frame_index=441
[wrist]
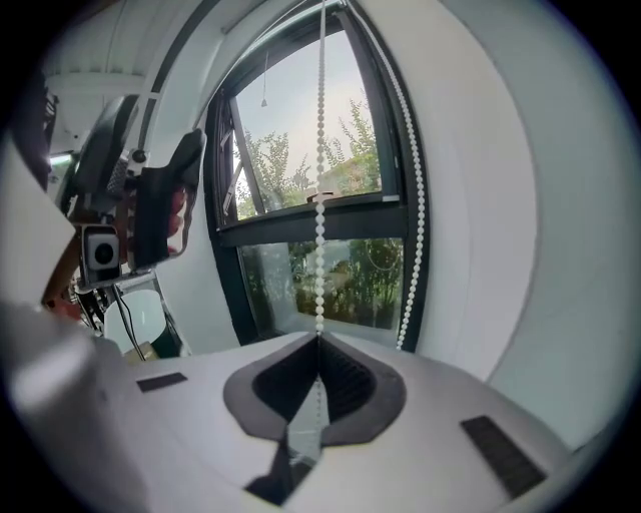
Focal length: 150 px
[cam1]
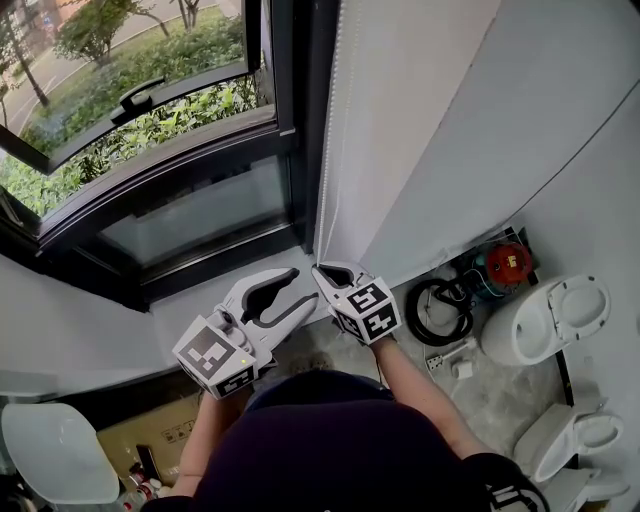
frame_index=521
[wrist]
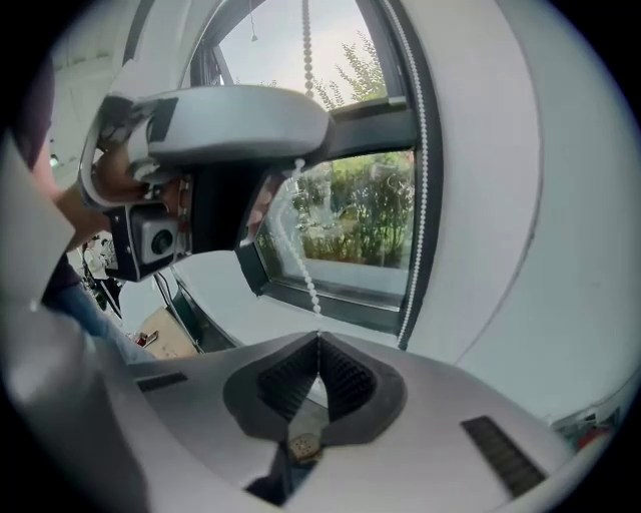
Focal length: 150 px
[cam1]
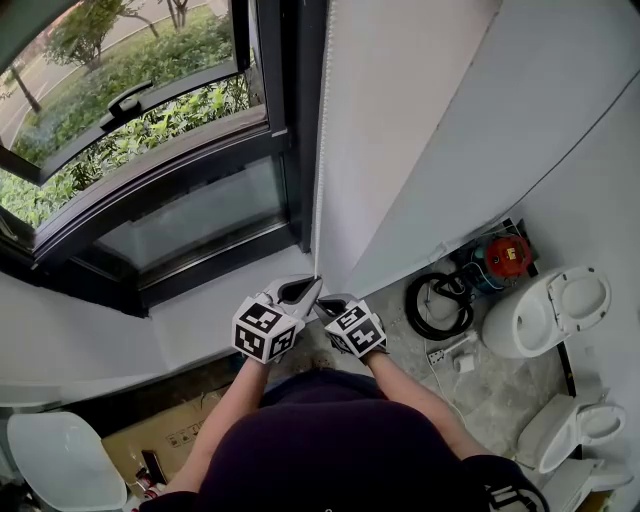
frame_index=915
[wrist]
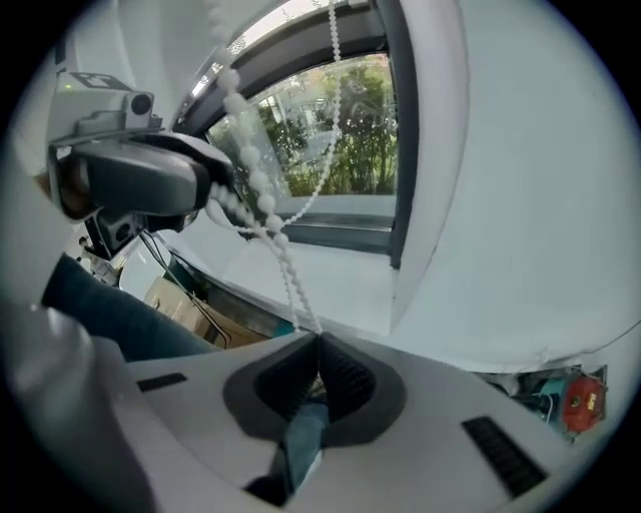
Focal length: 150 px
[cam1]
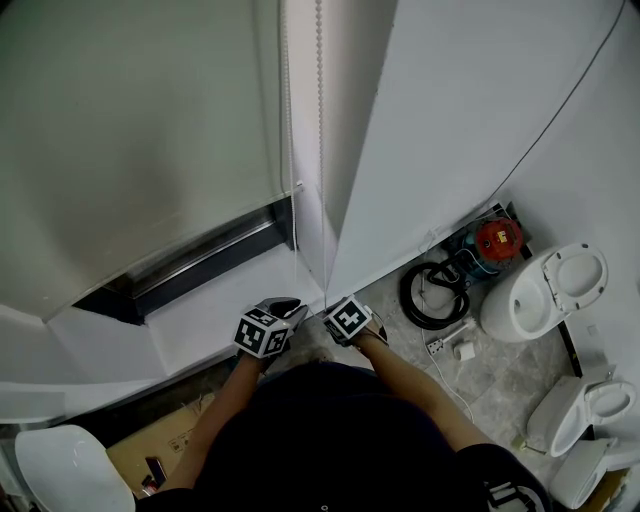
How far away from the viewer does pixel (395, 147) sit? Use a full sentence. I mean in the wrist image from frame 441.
The camera sees pixel (395, 147) at a depth of 24.7 cm.
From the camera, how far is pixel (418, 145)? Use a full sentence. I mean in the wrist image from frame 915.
The camera is separated from pixel (418, 145) by 20.9 cm.
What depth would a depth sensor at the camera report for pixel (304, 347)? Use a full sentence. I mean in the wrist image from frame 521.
The camera depth at pixel (304, 347) is 8.8 cm.
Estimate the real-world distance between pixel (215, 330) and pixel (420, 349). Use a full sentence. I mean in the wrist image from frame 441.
The direct distance between pixel (215, 330) and pixel (420, 349) works out to 79.2 cm.
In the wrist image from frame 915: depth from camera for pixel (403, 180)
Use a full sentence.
Looking through the camera, pixel (403, 180) is about 27.4 cm away.
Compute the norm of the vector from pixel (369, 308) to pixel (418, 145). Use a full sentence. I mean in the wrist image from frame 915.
The distance of pixel (369, 308) from pixel (418, 145) is about 41.6 cm.
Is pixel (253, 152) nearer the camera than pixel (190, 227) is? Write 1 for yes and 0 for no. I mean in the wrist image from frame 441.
0
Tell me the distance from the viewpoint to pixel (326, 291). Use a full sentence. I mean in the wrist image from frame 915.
Pixel (326, 291) appears at a camera distance of 50.5 cm.
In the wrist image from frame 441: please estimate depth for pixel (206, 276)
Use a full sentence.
Pixel (206, 276) is at a depth of 56.2 cm.
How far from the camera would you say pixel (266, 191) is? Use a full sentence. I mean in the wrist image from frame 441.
From where the picture was taken, pixel (266, 191) is about 65.7 cm away.
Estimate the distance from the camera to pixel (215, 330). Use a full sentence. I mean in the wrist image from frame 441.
Measured from the camera, pixel (215, 330) is 57.8 cm away.
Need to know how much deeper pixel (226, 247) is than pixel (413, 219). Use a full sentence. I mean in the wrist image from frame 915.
From the viewpoint, pixel (226, 247) is farther than pixel (413, 219) by approximately 38.5 cm.
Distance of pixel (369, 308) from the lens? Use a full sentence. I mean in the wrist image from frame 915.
The image puts pixel (369, 308) at a depth of 42.7 cm.
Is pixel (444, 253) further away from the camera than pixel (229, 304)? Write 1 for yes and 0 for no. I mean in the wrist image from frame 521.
0
